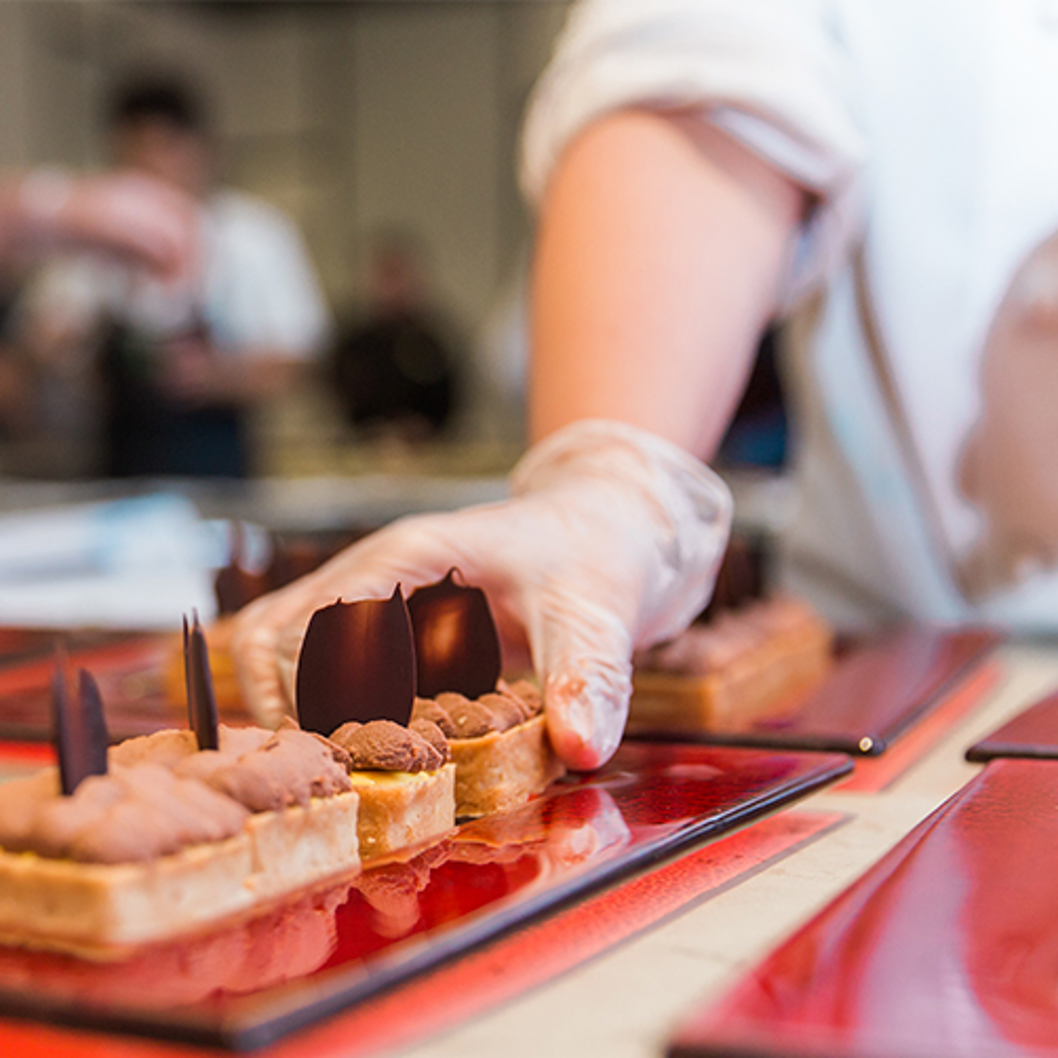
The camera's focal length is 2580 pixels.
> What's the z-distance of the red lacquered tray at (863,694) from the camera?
36.5 in
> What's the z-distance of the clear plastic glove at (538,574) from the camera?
33.0 in
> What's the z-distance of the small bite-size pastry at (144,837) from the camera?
24.9 in
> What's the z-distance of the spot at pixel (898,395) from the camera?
44.7 in
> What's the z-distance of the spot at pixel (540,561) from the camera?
33.1 in
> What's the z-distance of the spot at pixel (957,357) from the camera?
43.7 in
